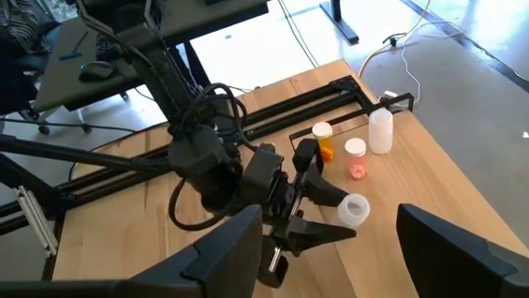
**Question:** Is it false that the white bottle at (381,116) sits left of the photo's centre?
**Answer:** Yes.

**Question:** Reading the photo left to right like a line of English text, do you come to the jar at (354,144) before or after the photo's centre?
**Answer:** After.

